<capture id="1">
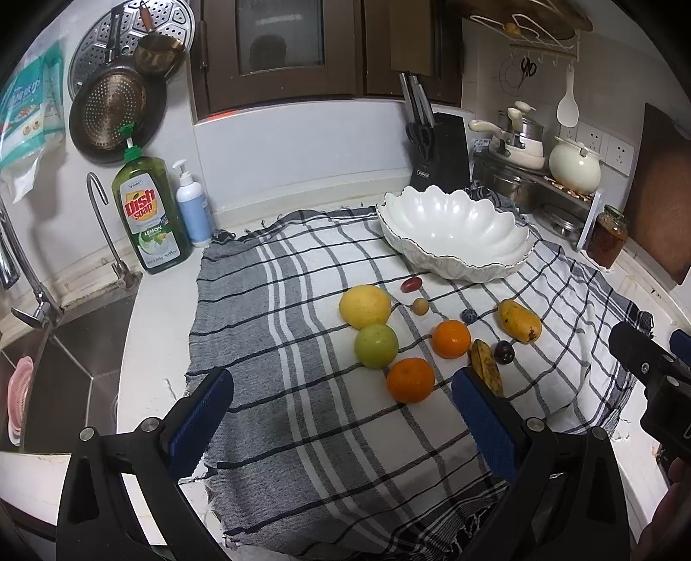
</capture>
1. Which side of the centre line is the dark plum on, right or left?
right
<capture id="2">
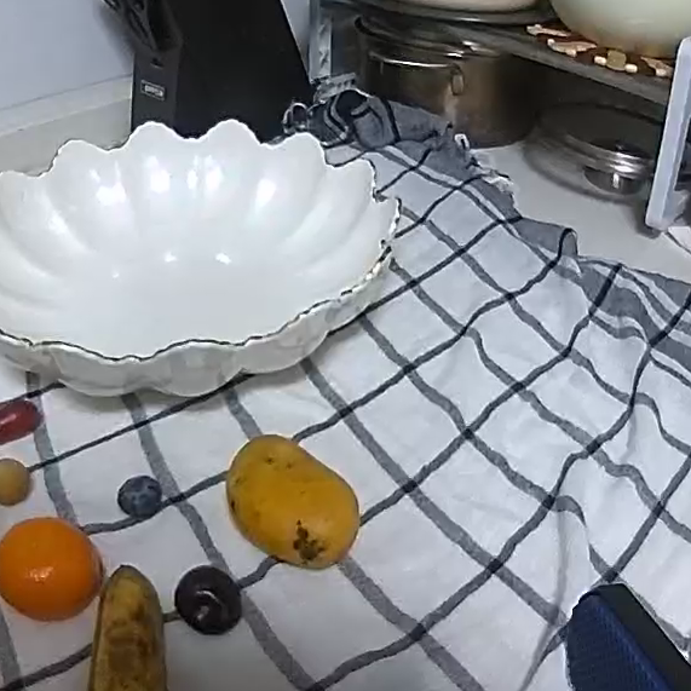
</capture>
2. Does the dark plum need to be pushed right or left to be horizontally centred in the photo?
right
